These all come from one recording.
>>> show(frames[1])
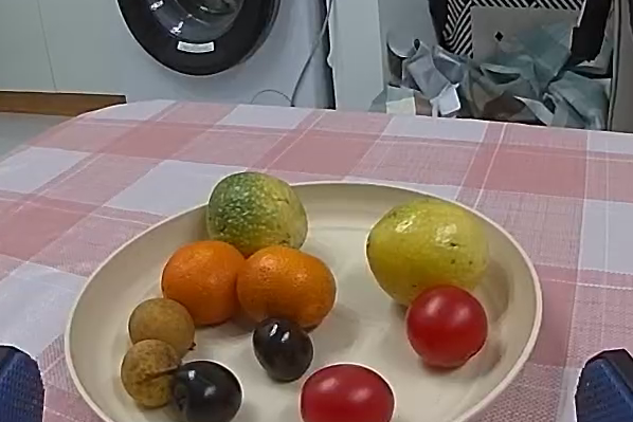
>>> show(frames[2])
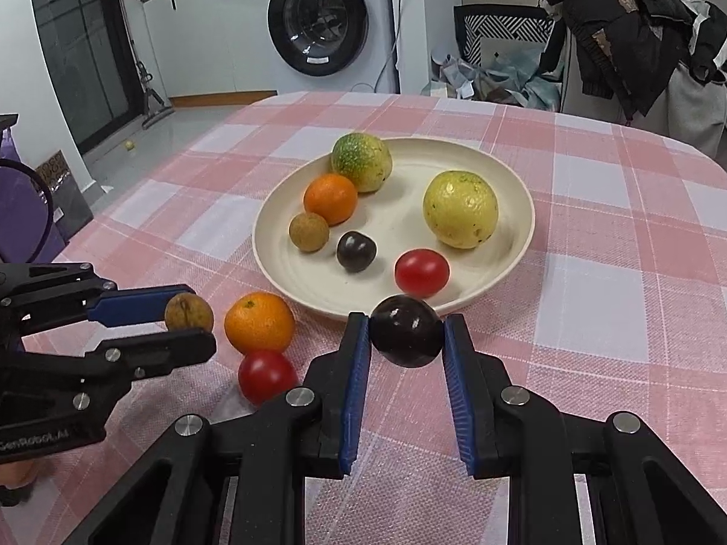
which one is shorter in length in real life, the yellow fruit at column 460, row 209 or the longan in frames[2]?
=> The longan
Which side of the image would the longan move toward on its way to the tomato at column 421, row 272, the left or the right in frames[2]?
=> Right
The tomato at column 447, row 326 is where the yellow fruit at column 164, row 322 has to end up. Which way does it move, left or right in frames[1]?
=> Right
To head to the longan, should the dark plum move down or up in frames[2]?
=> Up
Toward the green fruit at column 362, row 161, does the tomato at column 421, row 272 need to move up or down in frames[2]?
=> Up
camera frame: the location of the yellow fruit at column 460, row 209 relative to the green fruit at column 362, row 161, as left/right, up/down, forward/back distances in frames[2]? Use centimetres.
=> Right by 6.2 centimetres, down by 3.9 centimetres, back by 5.4 centimetres
